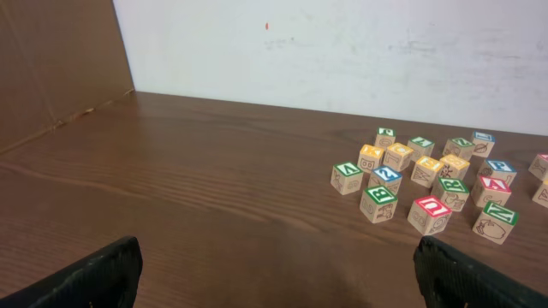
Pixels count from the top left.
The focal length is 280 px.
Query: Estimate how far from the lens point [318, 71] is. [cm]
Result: 57.8 centimeters
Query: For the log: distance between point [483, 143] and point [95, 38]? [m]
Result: 0.763 meters
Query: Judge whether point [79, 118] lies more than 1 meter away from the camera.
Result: no
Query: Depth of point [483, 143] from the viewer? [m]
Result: 0.450 meters
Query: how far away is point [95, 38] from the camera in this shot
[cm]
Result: 57.8 centimeters
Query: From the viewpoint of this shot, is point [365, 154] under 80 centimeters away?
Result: yes
